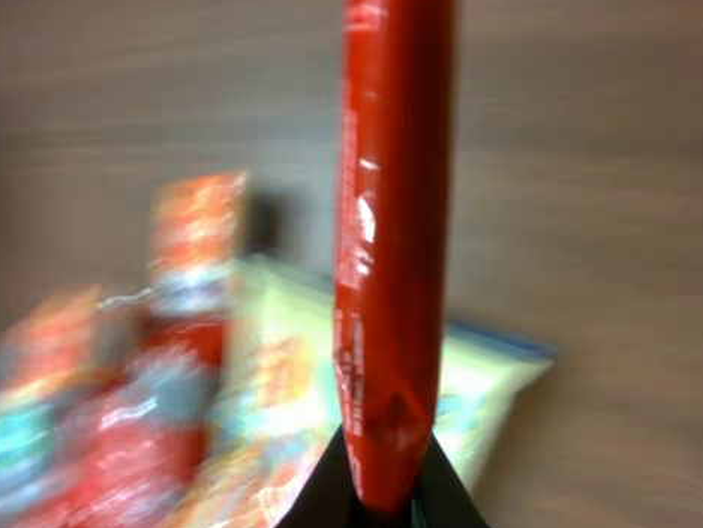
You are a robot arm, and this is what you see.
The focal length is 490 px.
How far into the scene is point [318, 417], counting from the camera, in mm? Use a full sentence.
Along the camera's viewing axis, point [318, 417] is 207 mm out.

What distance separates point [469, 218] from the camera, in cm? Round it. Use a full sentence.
Point [469, 218] sits 22 cm from the camera.

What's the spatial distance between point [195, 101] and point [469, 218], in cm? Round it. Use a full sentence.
The straight-line distance between point [195, 101] and point [469, 218] is 19 cm.

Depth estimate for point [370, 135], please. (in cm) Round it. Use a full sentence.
The distance between the lens and point [370, 135] is 6 cm.

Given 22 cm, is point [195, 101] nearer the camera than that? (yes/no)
no

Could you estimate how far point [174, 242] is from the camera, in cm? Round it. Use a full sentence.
The depth of point [174, 242] is 27 cm.

